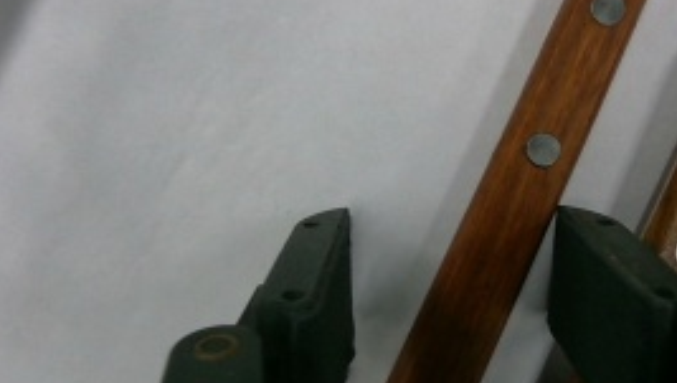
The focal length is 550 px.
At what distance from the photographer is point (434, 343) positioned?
100 mm

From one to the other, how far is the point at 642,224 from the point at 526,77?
0.037 meters

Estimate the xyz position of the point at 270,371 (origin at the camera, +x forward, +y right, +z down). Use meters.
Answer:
(0.068, -0.008, 0.022)

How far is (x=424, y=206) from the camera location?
10.7 cm

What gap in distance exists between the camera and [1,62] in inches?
4.62

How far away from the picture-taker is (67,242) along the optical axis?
117 millimetres

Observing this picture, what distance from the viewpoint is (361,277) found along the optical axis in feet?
0.358

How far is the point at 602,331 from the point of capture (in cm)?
7.4

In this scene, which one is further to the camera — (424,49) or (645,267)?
(424,49)

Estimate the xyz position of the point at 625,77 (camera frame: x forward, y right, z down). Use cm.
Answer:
(10.0, 5.5, -2.2)

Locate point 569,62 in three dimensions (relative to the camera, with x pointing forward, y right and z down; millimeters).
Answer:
(95, 41, -23)

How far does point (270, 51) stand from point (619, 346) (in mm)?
81

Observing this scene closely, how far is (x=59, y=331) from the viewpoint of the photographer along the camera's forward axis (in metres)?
0.118

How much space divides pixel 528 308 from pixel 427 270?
22mm

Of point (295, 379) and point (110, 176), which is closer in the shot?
point (295, 379)

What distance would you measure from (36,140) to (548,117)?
9.9cm

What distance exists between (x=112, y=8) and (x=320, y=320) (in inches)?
3.14

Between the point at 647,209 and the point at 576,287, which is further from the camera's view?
the point at 647,209

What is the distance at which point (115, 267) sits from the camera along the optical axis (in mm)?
116

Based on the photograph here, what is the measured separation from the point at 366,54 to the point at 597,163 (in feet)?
0.162

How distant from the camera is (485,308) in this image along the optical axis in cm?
9.9
